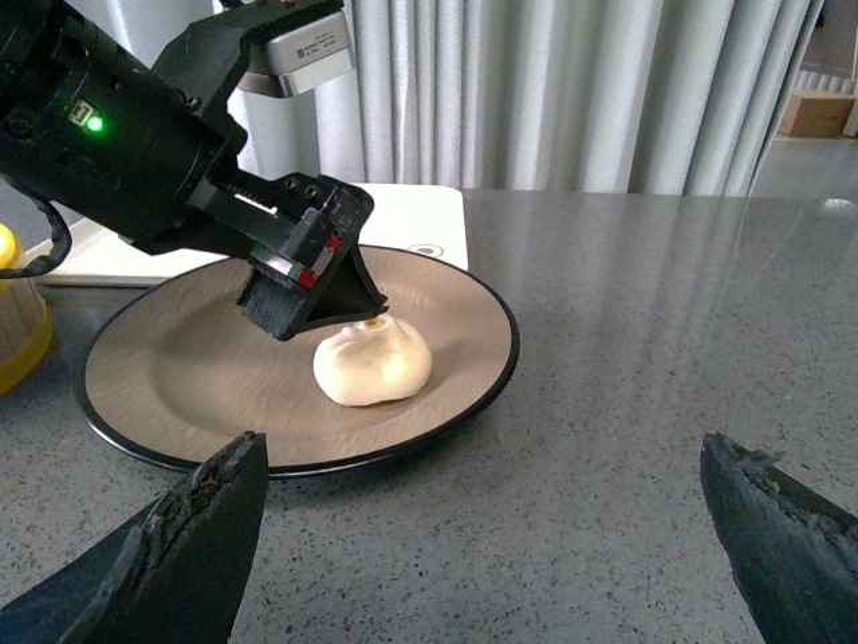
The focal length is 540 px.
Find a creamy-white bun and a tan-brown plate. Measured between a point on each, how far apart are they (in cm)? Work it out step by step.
Creamy-white bun: pixel (377, 361), depth ≈ 25.4 cm
Tan-brown plate: pixel (180, 374), depth ≈ 28.0 cm
Difference across the image ≈ 10.7 cm
Depth difference = 28.0 − 25.4 = 2.6 cm
Straight-line distance = √(difference across the image² + depth difference²) = √(10.7² + 2.6²) = 11.0 cm
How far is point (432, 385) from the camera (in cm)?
27.3
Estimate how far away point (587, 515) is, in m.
0.24
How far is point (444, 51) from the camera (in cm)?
61.2
